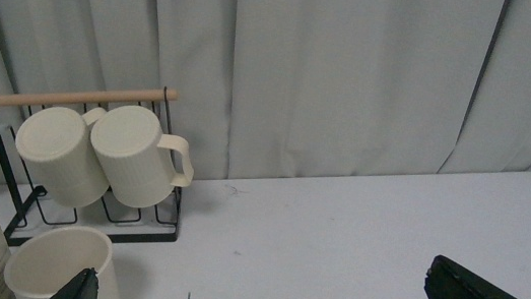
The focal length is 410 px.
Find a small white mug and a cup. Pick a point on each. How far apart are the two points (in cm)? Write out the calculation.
Small white mug: pixel (53, 144), depth ≈ 42.0 cm
Cup: pixel (132, 146), depth ≈ 41.9 cm
Offset in the image plane ≈ 8.3 cm
Depth offset = 42.0 − 41.9 = 0.1 cm
Total distance = √(offset in the image plane² + depth offset²) = √(8.3² + 0.1²) = 8.3 cm
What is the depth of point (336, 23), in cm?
49.9
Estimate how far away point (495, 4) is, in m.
0.48
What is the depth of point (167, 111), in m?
0.48
